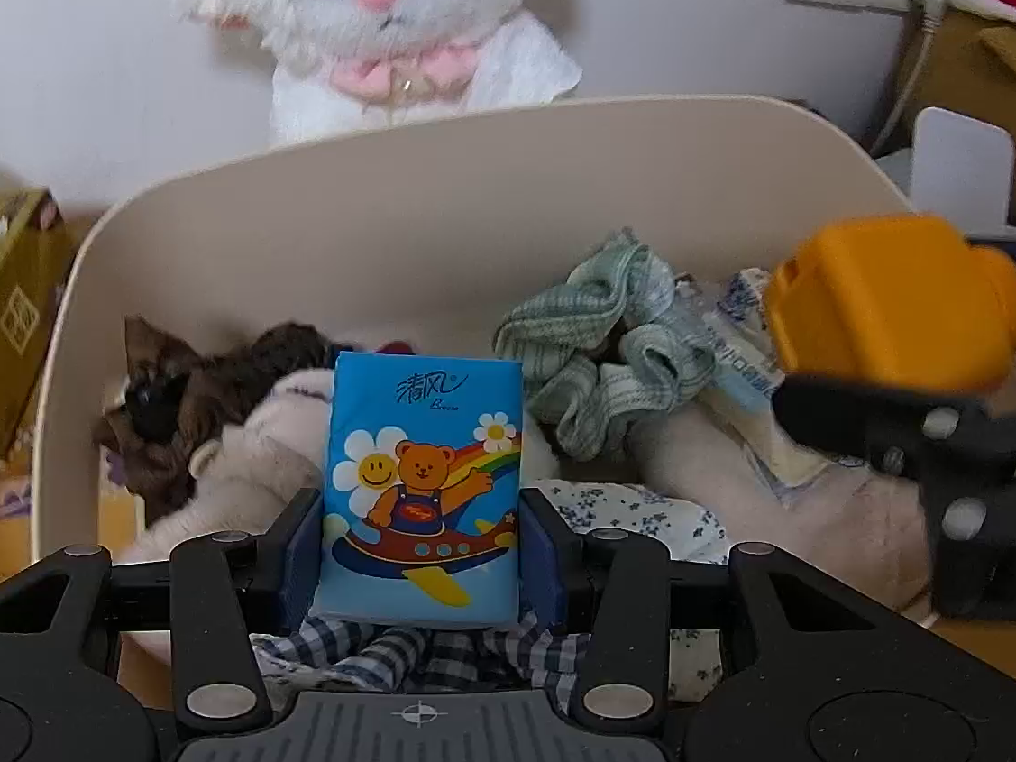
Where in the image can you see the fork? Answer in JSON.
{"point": null}
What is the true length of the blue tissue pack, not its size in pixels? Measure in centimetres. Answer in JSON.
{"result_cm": 6}
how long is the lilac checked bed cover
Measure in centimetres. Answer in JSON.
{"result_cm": null}
